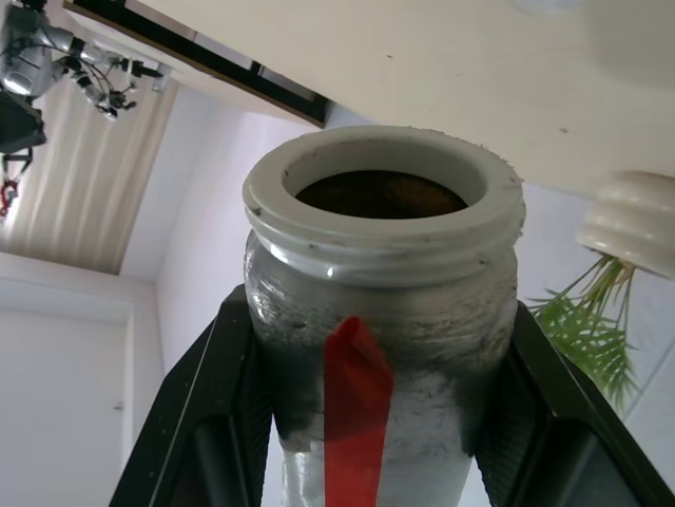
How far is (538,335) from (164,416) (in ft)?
0.20

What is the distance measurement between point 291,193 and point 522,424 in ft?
0.17

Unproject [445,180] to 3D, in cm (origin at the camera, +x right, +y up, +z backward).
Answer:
(1.9, 1.2, -7.0)

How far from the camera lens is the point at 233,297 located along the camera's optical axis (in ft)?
0.25

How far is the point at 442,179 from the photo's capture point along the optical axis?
7.0 centimetres

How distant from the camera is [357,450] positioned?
0.07m

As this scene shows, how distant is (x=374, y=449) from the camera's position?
6.6 cm

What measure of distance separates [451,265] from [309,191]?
0.094ft

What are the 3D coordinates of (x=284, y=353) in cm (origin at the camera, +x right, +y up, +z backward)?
(-0.8, -1.5, -6.5)

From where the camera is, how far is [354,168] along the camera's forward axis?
7.2 centimetres

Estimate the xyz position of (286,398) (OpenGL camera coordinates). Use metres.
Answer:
(-0.008, -0.024, -0.070)

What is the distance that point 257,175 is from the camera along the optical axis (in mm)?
65

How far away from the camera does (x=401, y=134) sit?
2.74 inches

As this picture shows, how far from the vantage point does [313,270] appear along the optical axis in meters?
0.06

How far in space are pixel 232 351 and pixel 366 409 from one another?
2.2cm

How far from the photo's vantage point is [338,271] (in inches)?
2.17

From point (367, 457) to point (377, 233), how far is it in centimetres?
3.8
